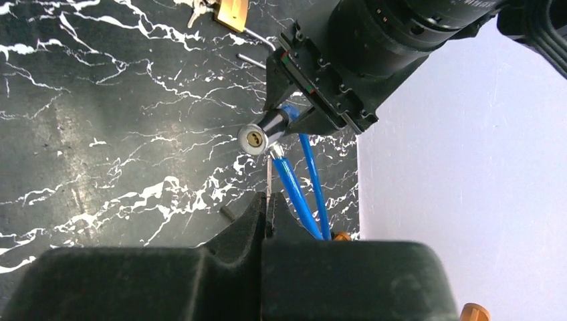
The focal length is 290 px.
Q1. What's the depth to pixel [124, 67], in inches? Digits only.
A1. 12.7

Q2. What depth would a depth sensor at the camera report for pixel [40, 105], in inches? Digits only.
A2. 10.7

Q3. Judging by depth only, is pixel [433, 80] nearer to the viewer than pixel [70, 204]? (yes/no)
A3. No

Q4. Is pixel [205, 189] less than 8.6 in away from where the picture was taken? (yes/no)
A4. No

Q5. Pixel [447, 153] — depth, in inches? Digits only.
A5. 24.5

